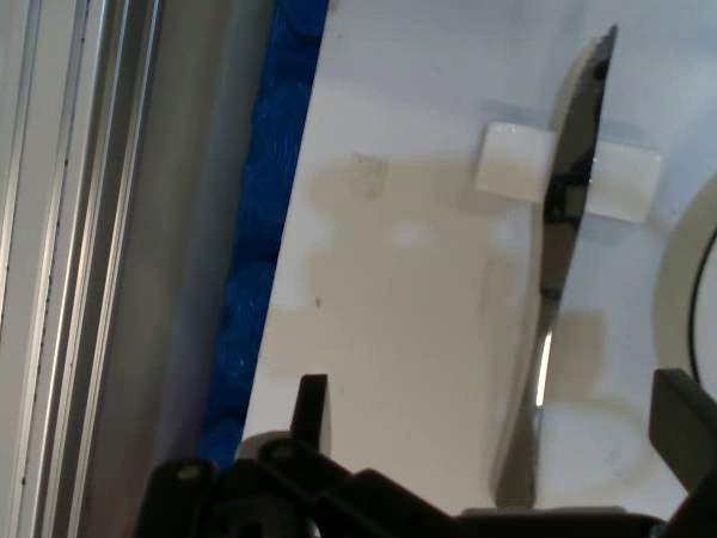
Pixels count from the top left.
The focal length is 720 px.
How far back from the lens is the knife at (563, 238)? Roughly 322 mm.
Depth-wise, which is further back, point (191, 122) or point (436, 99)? Point (191, 122).
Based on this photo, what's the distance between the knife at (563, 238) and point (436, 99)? Roughly 88 mm.
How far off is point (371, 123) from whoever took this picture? Roughly 353 mm.
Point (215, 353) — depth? Roughly 646 mm.
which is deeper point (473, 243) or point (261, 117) Point (261, 117).
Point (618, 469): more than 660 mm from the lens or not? Nope.
